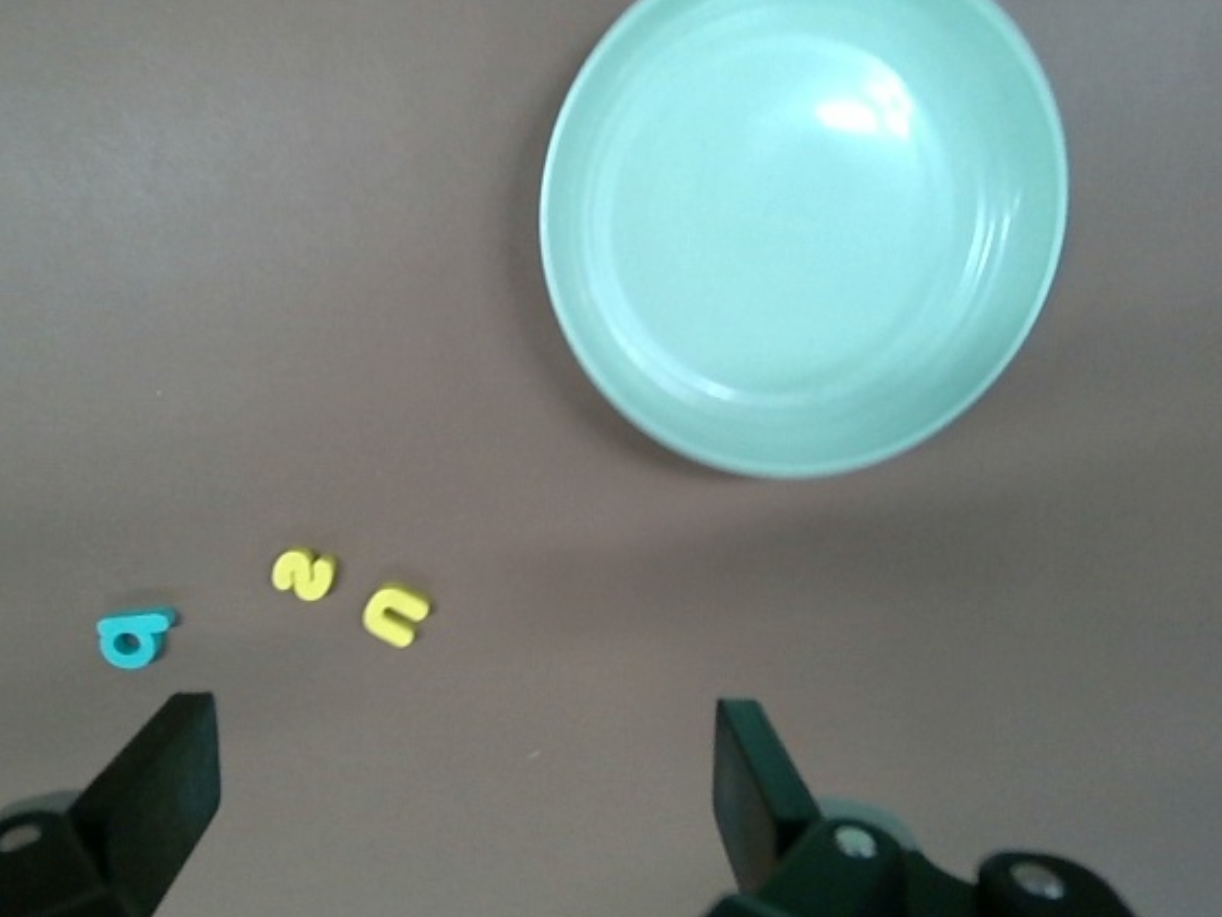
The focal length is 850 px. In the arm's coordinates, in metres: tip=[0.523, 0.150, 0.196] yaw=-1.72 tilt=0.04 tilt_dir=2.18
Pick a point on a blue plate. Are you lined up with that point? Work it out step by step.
Blue plate: at (808, 167)
Where the gripper would land: (512, 482)
Offset right in the picture: about 0.119 m
Offset up in the picture: about 0.129 m
Picture right, in the arm's axes = (cos(yaw), sin(yaw)) = (cos(-1.72), sin(-1.72)) = (-0.149, -0.989)
Picture up, in the arm's axes = (-sin(yaw), cos(yaw)) = (0.989, -0.149)
Move = offset right * picture right + offset up * picture up = 0.119 * (-0.149, -0.989) + 0.129 * (0.989, -0.149) = (0.110, -0.137) m
New position = tip + move = (0.523, 0.150) + (0.110, -0.137) = (0.633, 0.013) m
Distance to move = sqrt(0.110^2 + (-0.137)^2) = 0.176 m
Lined up (within 0.02 m)? 0.176 >= 0.02, so no
